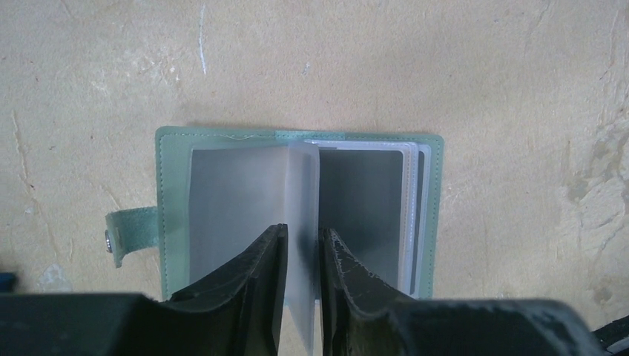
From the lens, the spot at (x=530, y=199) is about 0.208 m away.
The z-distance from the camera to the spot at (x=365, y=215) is 0.179 m.
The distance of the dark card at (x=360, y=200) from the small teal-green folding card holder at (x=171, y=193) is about 0.105 m.
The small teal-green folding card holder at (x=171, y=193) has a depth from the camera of 0.179 m.
